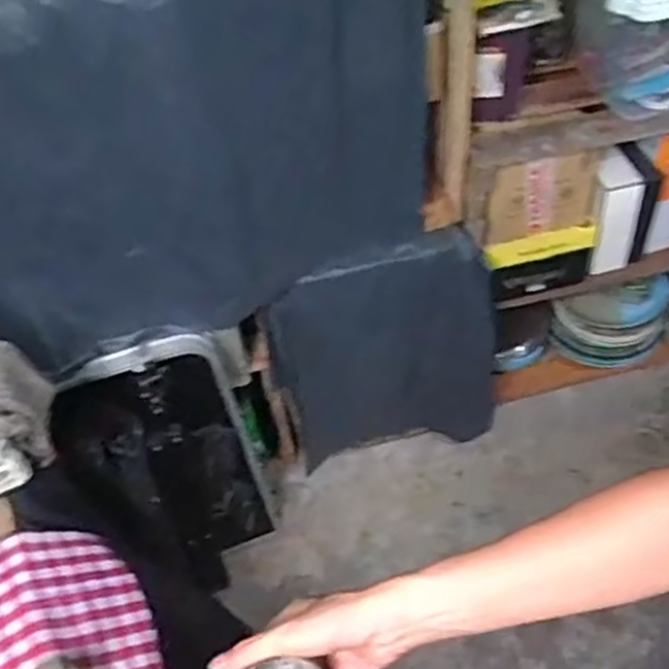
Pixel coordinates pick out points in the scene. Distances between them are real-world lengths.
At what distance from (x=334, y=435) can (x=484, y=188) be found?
659 millimetres

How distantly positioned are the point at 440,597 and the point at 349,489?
111.0cm

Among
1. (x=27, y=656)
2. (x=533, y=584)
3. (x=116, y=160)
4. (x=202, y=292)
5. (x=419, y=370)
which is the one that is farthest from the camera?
(x=419, y=370)

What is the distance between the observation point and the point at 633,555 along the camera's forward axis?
0.486m

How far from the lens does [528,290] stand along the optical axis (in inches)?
56.25

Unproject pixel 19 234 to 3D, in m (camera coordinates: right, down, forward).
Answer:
(-0.413, -0.131, 1.079)

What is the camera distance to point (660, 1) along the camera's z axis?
107.5cm

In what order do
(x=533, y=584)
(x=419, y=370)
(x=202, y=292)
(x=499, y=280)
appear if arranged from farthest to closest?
(x=419, y=370) → (x=499, y=280) → (x=202, y=292) → (x=533, y=584)

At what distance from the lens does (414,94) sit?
1.181 metres

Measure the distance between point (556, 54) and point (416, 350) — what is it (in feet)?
1.970

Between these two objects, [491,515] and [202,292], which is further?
[491,515]

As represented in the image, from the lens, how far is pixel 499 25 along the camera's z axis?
1121 millimetres

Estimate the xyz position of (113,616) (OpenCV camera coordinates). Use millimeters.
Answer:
(-231, 301, 838)

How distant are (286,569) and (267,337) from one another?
1.522 feet

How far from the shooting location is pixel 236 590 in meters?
1.496

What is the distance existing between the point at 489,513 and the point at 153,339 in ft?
2.564

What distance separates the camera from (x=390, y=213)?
4.180 feet

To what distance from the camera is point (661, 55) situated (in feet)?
3.848

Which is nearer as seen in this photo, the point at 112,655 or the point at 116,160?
the point at 112,655

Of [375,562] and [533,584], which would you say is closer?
[533,584]

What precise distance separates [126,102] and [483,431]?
3.377 feet

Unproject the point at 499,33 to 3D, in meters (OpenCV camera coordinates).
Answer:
(0.248, -0.449, 1.132)

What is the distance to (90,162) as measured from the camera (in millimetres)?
1025
